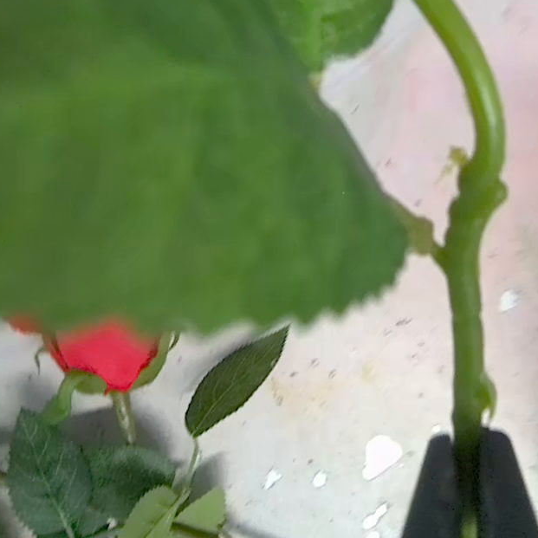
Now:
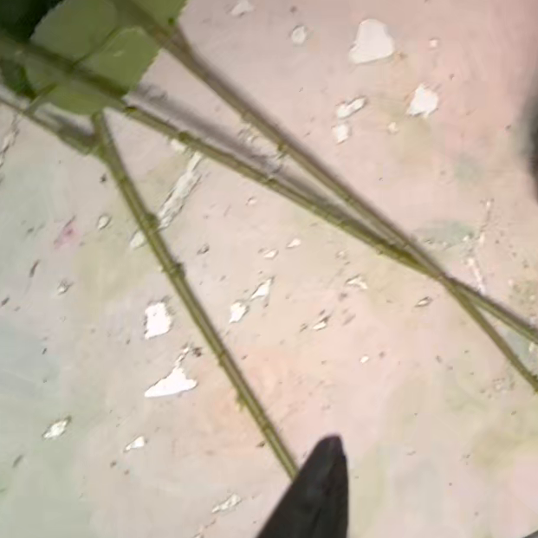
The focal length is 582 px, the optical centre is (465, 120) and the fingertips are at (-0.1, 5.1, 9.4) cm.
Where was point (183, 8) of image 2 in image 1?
[227, 509]
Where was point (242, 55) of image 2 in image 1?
[280, 514]
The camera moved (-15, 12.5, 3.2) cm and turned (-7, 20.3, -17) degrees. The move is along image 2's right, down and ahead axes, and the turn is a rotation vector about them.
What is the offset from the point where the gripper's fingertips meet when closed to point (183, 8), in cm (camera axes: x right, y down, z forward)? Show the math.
Same point in image 1: (227, 509)
Lens distortion: small, but non-square pixels can throw off triangulation
Depth by eye ≈ 19.7 cm
Right of the camera ≈ -9.5 cm
Down from the camera ≈ -3.6 cm
Offset = (right, down, depth) - fingertips = (-9.5, -3.6, 19.7) - (-0.1, 5.1, 9.4) = (-9.4, -8.7, 10.3) cm
Would the fingertips close on that exact spot? no
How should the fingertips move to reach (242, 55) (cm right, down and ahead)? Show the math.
Same point in image 1: (280, 514)
Lens distortion: small
Without the rotation = (280, 514) rotated by (7, -20.3, 17) degrees = (-86, 383)
Parallax in x = -86 - 242 = -328 px
Pixels from centre = -86 - 465 = -551 px
Depth = (focal length * move right - pixels from centre * move ahead) / parallax = (582 * (-15) - (-551) * 3.2) / (-328) = (-8730 - (-1763.2)) / (-328) = -6966.8 / (-328) = 21.2 cm
Right of the camera ≈ -8.1 cm
Down from the camera ≈ -2.2 cm
Offset = (right, down, depth) - fingertips = (-8.1, -2.2, 21.2) - (-0.1, 5.1, 9.4) = (-8.0, -7.3, 11.8) cm
Would the fingertips close on that exact spot? no
